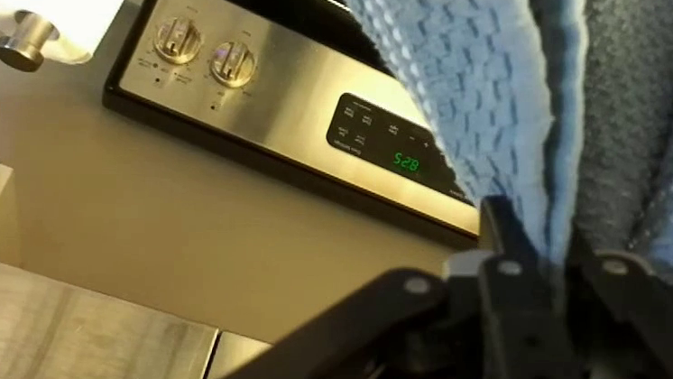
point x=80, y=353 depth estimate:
39.1 centimetres
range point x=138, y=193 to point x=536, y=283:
72.4 centimetres
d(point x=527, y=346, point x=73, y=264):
73.1 centimetres
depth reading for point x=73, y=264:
75.4 centimetres
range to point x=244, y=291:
79.3 centimetres
